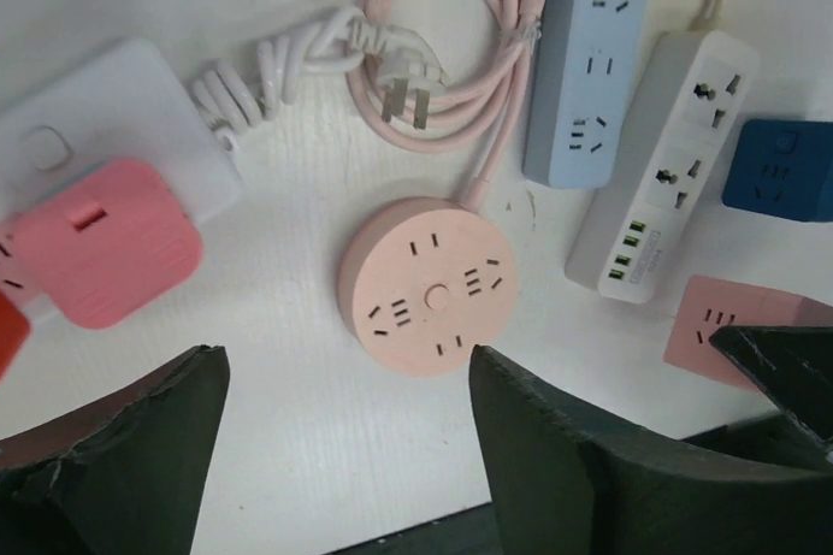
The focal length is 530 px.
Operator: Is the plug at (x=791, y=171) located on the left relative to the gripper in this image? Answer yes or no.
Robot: no
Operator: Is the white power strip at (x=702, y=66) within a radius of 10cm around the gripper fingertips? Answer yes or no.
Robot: no
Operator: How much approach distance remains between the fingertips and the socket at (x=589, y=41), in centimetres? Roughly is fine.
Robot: 19cm
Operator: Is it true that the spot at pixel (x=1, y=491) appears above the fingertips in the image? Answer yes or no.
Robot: no
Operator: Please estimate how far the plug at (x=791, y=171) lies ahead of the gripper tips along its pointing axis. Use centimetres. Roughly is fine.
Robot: 18cm
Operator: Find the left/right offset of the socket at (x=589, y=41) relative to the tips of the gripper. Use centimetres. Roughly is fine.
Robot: 12cm to the right
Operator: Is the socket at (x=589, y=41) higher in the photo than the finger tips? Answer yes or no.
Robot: yes
